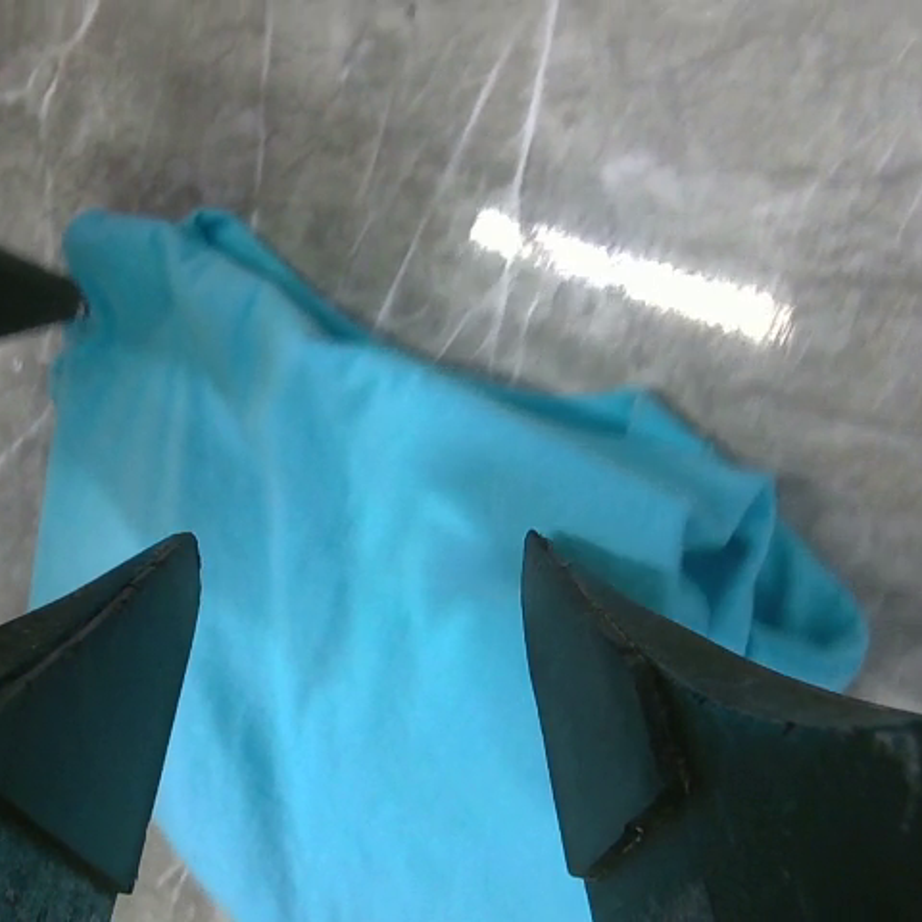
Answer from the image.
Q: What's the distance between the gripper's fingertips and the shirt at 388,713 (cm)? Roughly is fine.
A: 8
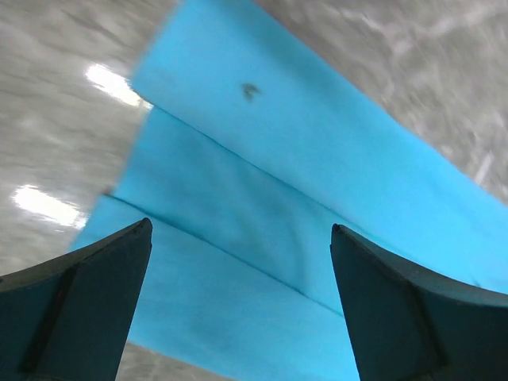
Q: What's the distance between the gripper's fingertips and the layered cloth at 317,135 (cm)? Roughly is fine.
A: 12
